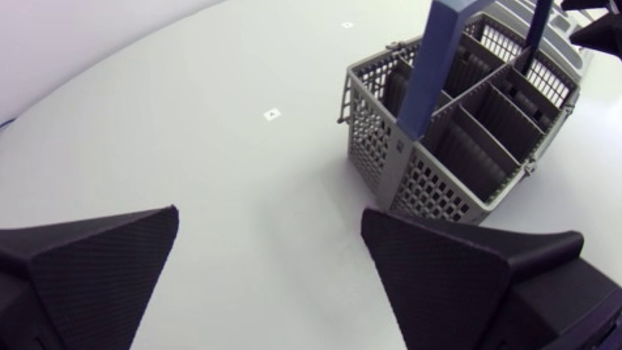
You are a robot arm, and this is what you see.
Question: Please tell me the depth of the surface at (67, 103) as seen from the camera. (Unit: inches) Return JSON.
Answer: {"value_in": 16.1}

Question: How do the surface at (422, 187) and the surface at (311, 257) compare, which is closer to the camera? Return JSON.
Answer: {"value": "surface at (422, 187)"}

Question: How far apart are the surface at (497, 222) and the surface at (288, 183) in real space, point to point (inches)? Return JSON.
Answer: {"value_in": 9.1}

